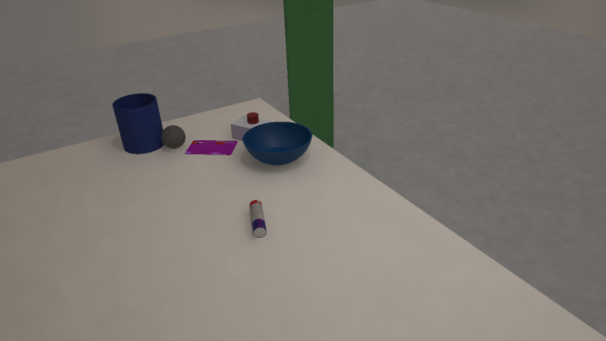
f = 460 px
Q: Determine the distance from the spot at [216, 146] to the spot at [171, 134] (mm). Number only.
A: 81
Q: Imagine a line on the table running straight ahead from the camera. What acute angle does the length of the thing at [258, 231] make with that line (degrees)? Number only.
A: 9
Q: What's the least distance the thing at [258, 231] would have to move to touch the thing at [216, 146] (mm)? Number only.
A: 179
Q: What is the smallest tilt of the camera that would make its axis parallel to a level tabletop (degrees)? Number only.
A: 31
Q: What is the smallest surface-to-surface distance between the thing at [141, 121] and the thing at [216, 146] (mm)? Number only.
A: 51
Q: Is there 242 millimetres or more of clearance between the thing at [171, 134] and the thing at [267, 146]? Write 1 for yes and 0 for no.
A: 0
